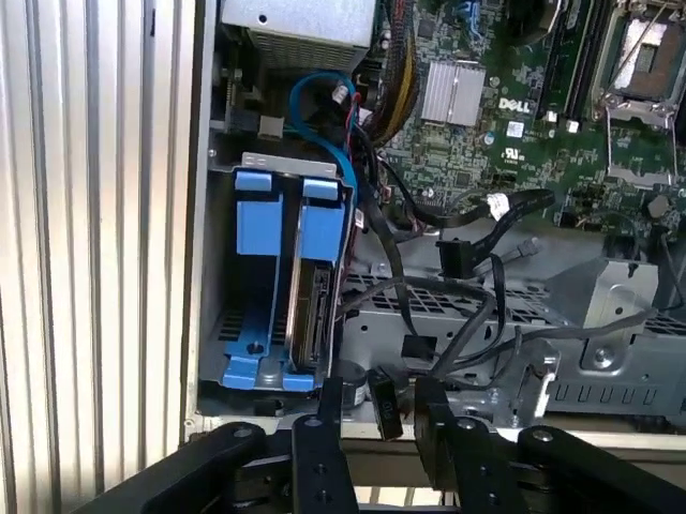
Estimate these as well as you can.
### Please estimate how far the flat silver-grey hard disk seen at (308, 311) lies from the green motherboard seen at (515, 130).
0.235 m

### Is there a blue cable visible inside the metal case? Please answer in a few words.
Yes, there is.

### depth of the spot at pixel (495, 210)
0.257 m

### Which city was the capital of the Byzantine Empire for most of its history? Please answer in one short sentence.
The capital was Constantinople.

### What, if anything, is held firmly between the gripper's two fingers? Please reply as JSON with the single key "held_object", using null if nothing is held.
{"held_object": null}

### Distance of the flat silver-grey hard disk seen at (308, 311) from the lens?
0.223 m

### Quick one: depth of the green motherboard seen at (515, 130)?
0.339 m

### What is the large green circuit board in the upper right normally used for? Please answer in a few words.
Connecting a computer's components

